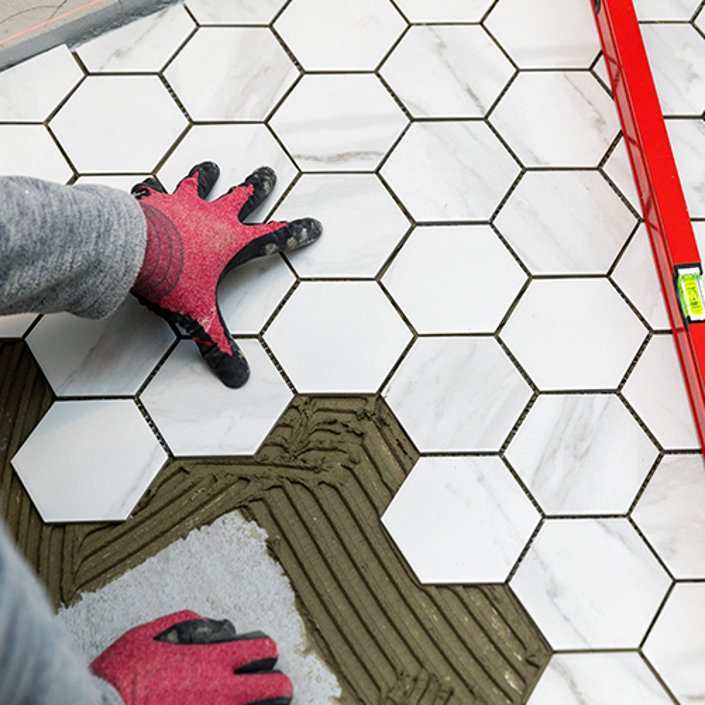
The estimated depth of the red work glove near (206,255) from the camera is 39.1 inches.
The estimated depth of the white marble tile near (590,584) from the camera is 38.1 inches.
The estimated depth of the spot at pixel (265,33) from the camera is 45.4 inches.
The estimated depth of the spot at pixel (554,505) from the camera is 39.0 inches.
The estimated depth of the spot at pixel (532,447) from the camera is 39.7 inches.
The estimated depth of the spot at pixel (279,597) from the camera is 37.6 inches.
